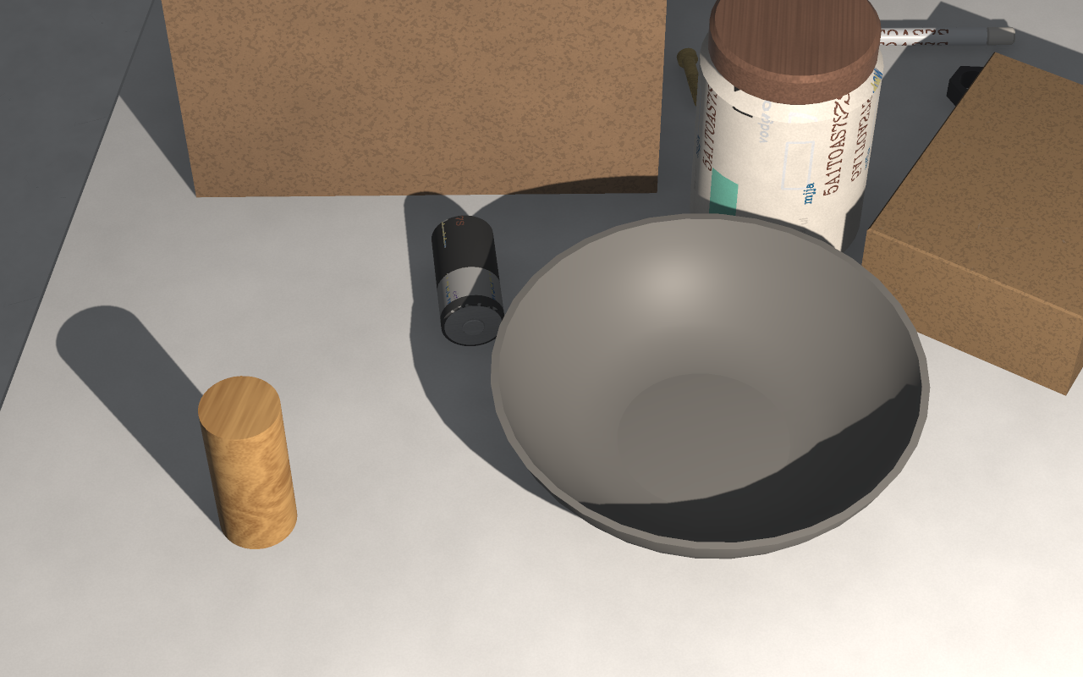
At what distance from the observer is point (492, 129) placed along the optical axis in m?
0.91

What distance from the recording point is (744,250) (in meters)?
0.87

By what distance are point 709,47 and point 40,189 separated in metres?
1.50

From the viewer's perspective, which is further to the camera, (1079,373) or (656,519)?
(1079,373)

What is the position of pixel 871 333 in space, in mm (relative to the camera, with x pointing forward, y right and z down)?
(843, 129, -2)

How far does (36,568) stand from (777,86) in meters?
0.33

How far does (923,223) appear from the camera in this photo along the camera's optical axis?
86.0 cm

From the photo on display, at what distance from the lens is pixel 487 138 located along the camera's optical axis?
912mm

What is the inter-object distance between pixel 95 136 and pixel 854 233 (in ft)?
4.96

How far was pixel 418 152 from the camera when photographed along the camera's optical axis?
0.92 m

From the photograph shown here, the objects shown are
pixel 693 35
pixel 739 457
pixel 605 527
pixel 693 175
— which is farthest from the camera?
pixel 693 35

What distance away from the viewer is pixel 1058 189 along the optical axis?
0.87m

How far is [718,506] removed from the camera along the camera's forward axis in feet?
2.70

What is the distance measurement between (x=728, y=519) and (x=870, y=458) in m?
0.06

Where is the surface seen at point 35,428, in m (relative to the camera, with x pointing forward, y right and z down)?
(0.854, -0.200, 0.036)

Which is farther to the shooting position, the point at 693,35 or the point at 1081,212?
the point at 693,35

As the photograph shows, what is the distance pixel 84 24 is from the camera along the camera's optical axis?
94.47 inches
